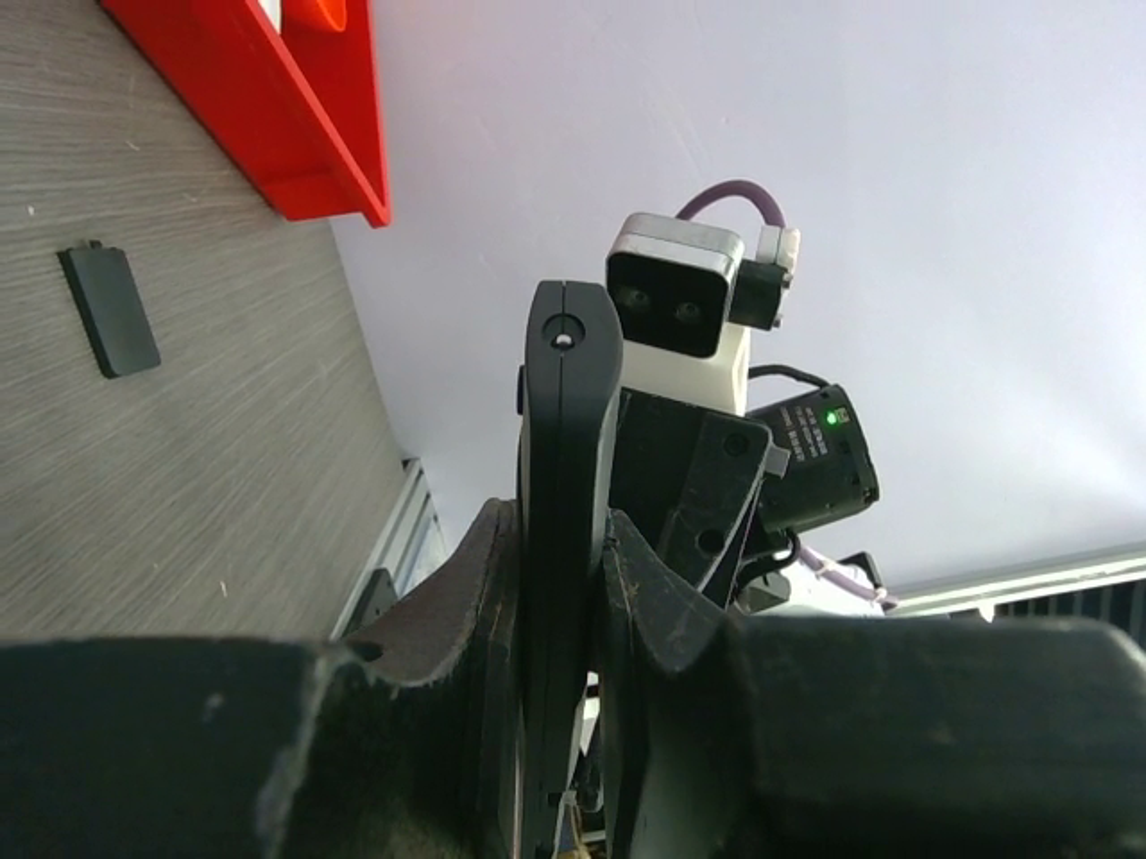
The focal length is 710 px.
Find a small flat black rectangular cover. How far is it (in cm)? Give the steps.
Position in the image: (110, 308)
Opposite edges: (87, 243), (133, 372)
Span in pixels = sqrt((133 - 87)**2 + (372 - 243)**2) = 137 px
True span ~ 5.9 cm
Depth = focal length * true span / span in pixels = 710 * 5.9 / 137 = 30.6 cm
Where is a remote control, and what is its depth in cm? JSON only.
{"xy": [570, 412], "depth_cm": 9.3}
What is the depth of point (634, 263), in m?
0.23
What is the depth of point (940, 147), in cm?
68.1
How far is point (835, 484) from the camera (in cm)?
29.9
